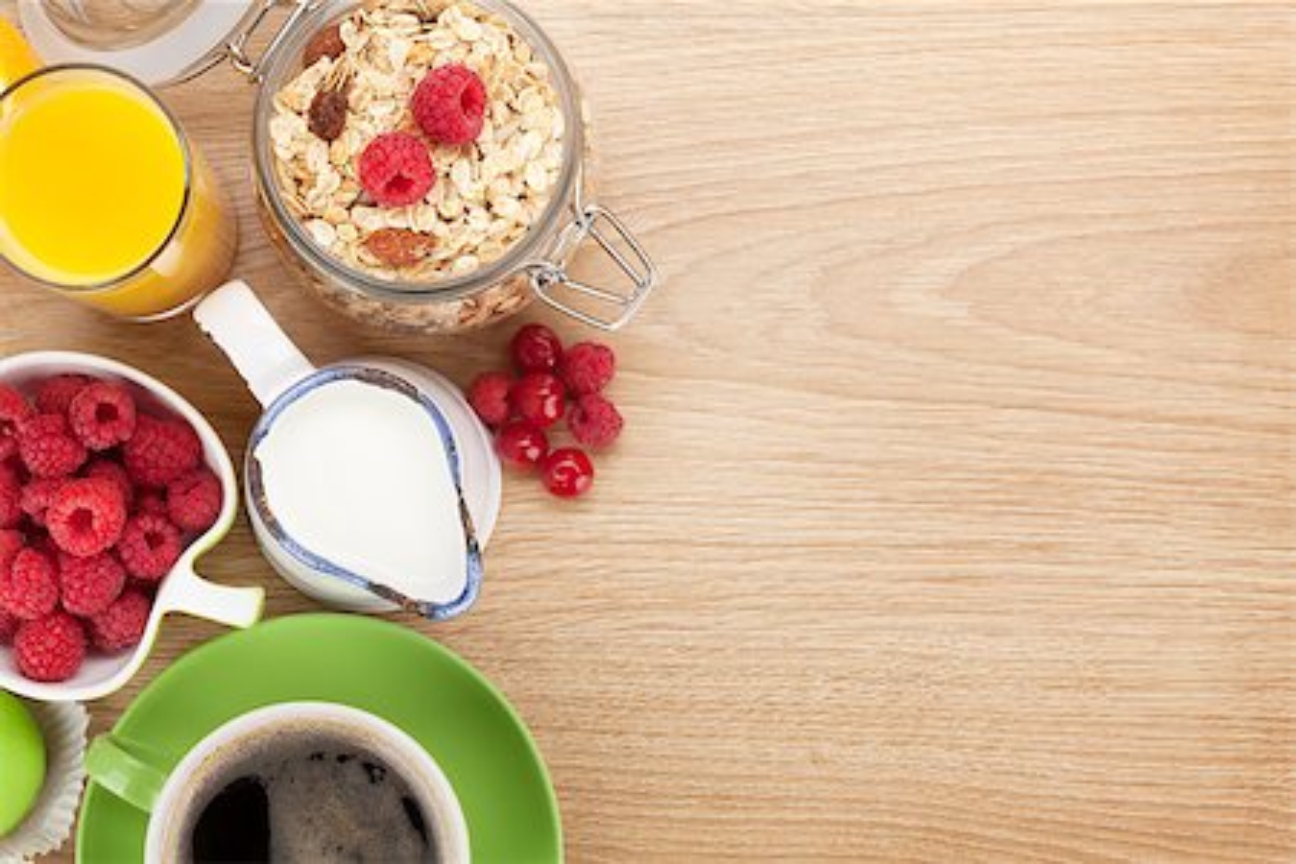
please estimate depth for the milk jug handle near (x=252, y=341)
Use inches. about 29.6 inches
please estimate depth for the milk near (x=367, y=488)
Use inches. about 29.6 inches
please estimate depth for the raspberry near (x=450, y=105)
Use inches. about 28.4 inches
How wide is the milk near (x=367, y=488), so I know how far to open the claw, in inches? about 1.9 inches
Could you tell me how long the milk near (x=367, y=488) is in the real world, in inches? about 2.7 inches
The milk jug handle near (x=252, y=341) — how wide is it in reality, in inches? about 0.6 inches
